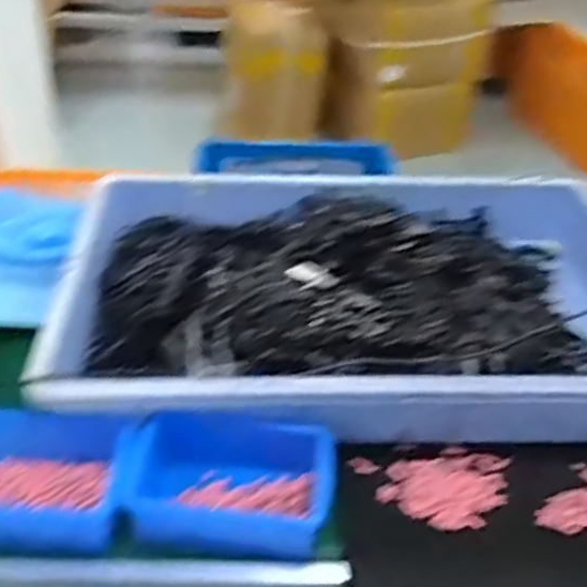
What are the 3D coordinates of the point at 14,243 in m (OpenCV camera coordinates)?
(-0.285, -0.051, 0.780)

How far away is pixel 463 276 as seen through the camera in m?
0.805

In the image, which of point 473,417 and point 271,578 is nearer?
point 271,578

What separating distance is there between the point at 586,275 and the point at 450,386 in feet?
0.925

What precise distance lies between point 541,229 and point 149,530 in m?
0.542

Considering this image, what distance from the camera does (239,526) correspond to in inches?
21.83

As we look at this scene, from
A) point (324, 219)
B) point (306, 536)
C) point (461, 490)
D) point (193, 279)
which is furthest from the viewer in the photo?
point (324, 219)

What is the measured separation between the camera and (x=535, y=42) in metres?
2.251

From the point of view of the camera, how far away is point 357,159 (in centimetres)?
178.3

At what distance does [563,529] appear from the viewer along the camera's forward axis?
58.2cm

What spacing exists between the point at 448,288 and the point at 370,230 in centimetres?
10.2

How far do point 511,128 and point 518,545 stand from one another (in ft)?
7.556

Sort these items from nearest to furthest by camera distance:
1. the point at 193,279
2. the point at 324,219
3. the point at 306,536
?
the point at 306,536 < the point at 193,279 < the point at 324,219

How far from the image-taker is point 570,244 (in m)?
0.844

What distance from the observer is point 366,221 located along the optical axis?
2.675 ft

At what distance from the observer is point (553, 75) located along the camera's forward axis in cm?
230.0

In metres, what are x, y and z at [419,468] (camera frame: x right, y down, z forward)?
(0.100, 0.139, 0.618)

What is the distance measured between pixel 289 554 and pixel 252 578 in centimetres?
3.3

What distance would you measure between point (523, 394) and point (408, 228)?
26.1 cm

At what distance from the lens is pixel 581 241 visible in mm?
835

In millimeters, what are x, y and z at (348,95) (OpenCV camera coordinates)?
(167, -602, 2377)

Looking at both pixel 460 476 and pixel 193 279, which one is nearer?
pixel 460 476

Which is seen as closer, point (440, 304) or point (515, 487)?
point (515, 487)
